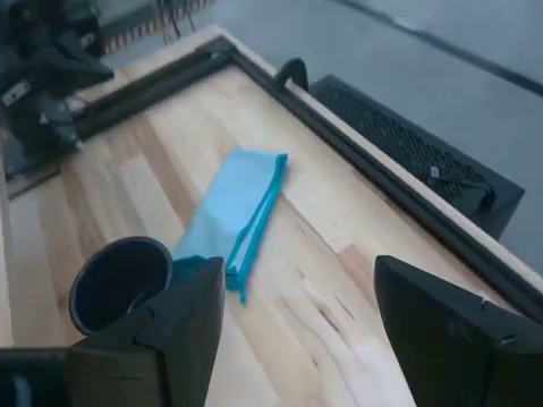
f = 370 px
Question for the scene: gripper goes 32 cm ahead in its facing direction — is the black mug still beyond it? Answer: no
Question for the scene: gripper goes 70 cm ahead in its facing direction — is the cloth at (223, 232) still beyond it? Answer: no
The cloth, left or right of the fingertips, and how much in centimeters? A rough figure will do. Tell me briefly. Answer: From here, 6 cm to the left.
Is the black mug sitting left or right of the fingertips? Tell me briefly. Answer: Left, that's it.
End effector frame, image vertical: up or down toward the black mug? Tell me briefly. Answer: Down, toward the black mug.
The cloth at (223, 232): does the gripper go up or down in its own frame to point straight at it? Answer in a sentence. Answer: Move down.
